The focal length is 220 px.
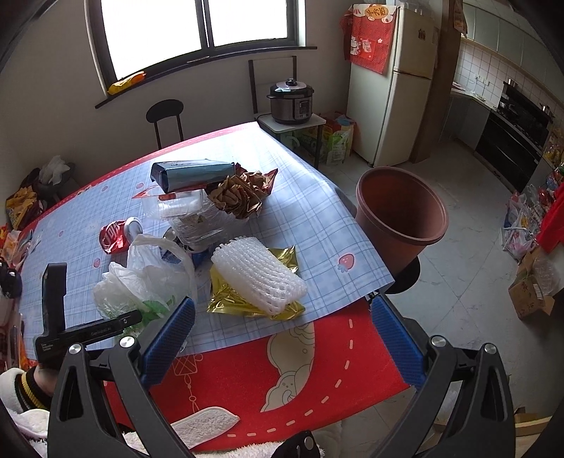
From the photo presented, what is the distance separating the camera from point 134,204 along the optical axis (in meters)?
0.469

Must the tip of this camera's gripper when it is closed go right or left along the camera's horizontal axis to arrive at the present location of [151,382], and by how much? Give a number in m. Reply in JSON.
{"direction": "left", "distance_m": 0.052}

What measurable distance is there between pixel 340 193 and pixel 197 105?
1314mm

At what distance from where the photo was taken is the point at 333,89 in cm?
153.4

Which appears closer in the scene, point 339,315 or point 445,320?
point 339,315

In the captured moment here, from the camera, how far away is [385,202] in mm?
603

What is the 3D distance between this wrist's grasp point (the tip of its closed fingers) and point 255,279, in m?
0.137

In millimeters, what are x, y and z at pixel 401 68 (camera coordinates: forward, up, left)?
(930, 1076, -782)

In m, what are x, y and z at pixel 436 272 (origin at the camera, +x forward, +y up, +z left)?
(1.081, -0.235, -0.968)

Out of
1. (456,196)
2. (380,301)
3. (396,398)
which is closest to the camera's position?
(380,301)

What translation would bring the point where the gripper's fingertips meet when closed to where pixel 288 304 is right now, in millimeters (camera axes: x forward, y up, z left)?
(164, -62, -9)

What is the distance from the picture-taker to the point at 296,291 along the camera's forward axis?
0.252 m

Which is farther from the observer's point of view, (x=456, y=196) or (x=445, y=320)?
(x=456, y=196)

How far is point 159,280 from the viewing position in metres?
0.280

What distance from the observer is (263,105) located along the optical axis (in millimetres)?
1435

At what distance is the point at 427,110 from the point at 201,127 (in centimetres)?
183.1

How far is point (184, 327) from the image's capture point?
0.317 ft

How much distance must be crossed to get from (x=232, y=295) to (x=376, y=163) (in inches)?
66.61

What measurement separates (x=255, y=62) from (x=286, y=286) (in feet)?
5.032

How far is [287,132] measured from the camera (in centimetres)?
144.4

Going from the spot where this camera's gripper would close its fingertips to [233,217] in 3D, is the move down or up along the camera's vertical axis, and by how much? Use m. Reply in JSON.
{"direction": "up", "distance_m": 0.066}

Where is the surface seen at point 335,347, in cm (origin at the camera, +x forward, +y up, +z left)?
(26.6, -15.7, -7.6)

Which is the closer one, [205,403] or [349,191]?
[205,403]

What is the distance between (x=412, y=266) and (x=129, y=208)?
0.889m

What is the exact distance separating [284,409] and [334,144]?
1.656 m

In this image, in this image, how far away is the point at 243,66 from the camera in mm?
1125

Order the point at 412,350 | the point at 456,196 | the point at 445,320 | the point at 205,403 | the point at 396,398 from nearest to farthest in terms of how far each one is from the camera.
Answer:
1. the point at 412,350
2. the point at 205,403
3. the point at 396,398
4. the point at 445,320
5. the point at 456,196
